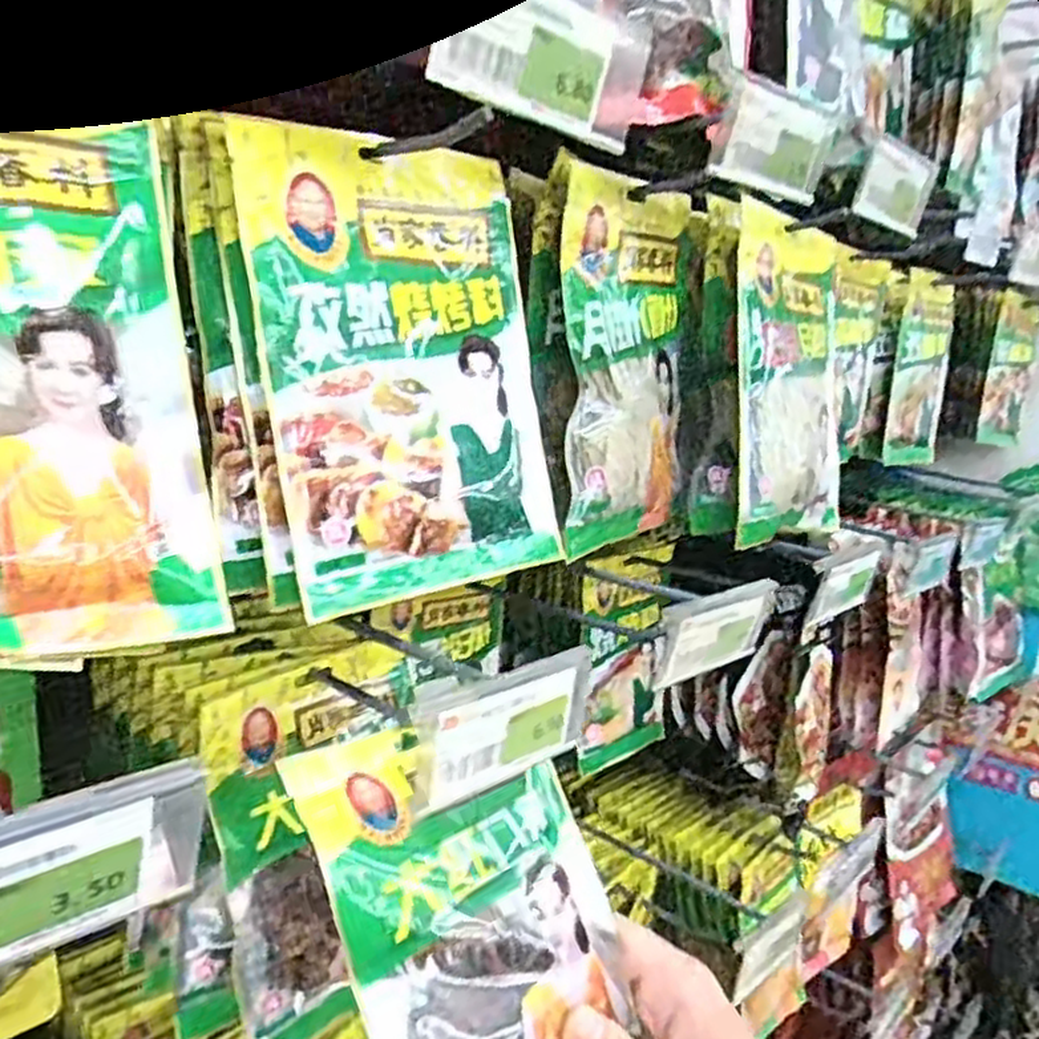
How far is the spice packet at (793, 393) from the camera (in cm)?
61.2
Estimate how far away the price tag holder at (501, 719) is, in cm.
36.7
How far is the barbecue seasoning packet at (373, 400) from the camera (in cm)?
38.6
